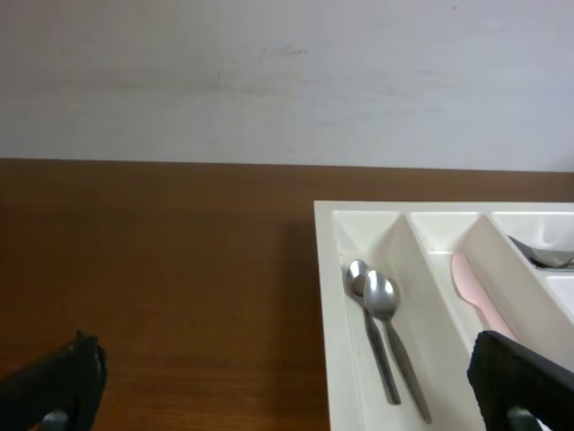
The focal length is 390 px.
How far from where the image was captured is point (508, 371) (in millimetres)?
79

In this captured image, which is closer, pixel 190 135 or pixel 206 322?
pixel 206 322

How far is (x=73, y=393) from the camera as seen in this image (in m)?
0.082

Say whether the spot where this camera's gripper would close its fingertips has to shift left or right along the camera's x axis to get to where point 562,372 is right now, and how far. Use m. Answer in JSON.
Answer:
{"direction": "right", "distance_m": 0.051}

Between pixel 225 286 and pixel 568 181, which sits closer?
pixel 225 286

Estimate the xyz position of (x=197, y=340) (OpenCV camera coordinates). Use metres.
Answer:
(-0.072, 0.101, 0.314)

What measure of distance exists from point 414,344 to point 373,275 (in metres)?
0.063

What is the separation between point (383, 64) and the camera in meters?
0.541

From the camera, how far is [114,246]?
1.418 ft

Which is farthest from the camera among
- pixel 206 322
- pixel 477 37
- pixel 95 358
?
pixel 477 37

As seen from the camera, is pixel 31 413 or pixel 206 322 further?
pixel 206 322

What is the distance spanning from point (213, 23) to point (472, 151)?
1.392 feet

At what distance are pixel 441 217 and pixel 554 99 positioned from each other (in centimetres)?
31.9

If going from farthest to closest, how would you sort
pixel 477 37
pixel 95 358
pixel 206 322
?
pixel 477 37 > pixel 206 322 > pixel 95 358

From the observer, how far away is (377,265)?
15.70 inches

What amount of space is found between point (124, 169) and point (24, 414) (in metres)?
0.601

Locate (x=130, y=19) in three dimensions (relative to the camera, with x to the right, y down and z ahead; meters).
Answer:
(-0.217, -0.272, 0.539)

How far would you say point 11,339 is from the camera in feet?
1.040

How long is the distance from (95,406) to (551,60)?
25.46 inches

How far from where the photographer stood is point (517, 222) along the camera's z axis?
15.52 inches

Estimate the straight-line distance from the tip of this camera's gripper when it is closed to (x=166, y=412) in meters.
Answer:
0.208

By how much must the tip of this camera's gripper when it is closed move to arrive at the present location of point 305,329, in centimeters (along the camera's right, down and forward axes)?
(1.5, 6.1, 22.8)

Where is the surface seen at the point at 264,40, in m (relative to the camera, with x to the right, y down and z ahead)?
(-0.031, -0.243, 0.538)

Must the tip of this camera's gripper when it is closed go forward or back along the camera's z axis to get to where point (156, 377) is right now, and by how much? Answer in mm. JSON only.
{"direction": "forward", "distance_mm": 189}

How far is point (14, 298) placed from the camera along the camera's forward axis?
0.360 m

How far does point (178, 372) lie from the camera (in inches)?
11.31

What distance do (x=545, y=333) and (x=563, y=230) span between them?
0.162 m
